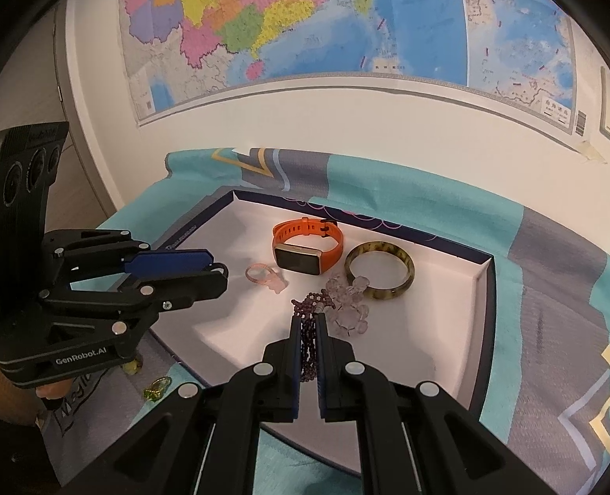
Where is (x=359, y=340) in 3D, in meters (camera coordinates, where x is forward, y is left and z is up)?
(0.159, -0.039, -0.065)

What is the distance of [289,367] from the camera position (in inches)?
3.13

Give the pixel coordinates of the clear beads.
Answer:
[346,306]

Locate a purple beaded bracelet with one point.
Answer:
(308, 345)

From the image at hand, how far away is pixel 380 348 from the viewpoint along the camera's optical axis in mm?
151

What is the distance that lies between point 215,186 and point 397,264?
0.327m

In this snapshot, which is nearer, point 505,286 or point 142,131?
point 505,286

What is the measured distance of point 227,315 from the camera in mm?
187

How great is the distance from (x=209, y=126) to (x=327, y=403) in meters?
0.475

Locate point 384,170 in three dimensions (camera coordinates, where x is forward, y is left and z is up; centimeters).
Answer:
(27.0, -9.6, 9.4)

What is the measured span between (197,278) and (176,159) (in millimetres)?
479

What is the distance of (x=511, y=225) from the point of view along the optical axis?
0.653 ft

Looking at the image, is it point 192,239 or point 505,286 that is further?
point 192,239

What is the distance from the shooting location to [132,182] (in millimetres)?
818

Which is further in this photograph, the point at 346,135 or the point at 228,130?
the point at 228,130

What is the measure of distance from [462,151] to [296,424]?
298 millimetres

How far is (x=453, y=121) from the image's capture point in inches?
7.79

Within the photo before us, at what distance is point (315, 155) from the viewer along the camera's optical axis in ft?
1.028

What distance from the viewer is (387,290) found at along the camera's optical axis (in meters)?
0.176
